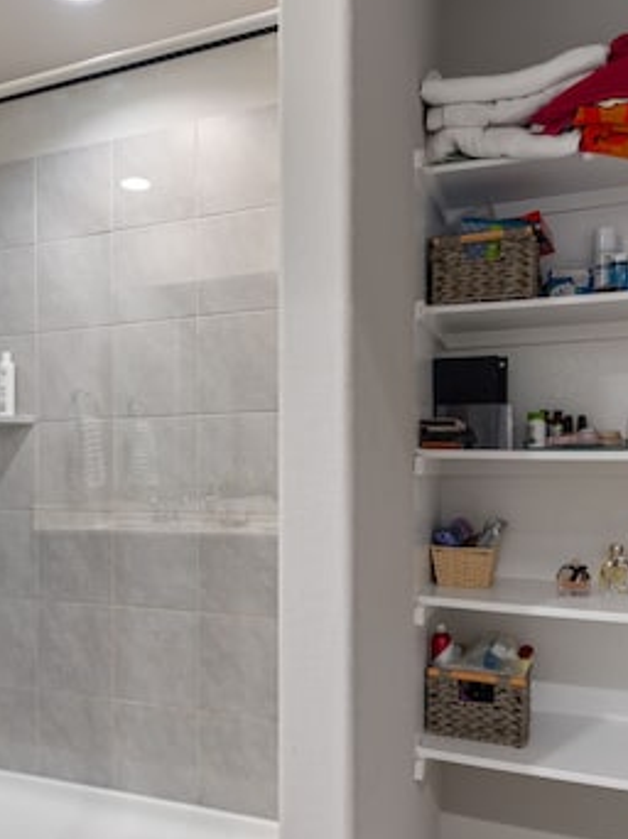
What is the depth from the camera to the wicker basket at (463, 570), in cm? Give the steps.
Opposite edges: (430, 565), (497, 567)
Actual size across the view: about 16.1 cm
Size in pixels = sqrt((497 - 430)^2 + (567 - 565)^2) = 67 px
Focal length: about 760 px
Distance from the camera = focal length * actual size / size in pixels = 760 * 16.1 / 67 = 182.6 cm
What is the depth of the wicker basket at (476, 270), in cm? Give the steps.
Opposite edges: (425, 269), (540, 262)
Actual size across the view: about 26.3 cm
Size in pixels = sqrt((540 - 425)^2 + (269 - 262)^2) = 115 px
Distance from the camera = focal length * actual size / size in pixels = 760 * 26.3 / 115 = 173.8 cm
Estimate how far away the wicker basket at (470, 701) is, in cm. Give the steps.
Opposite edges: (422, 705), (531, 705)
Actual size across the view: about 24.9 cm
Size in pixels = 531 - 422 = 109 px
Distance from the camera = focal length * actual size / size in pixels = 760 * 24.9 / 109 = 173.6 cm
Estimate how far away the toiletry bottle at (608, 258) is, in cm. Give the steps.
Opposite edges: (606, 225), (606, 290)
Actual size across the view: about 14.9 cm
Size in pixels = 290 - 225 = 65 px
Distance from the camera = focal length * actual size / size in pixels = 760 * 14.9 / 65 = 174.2 cm
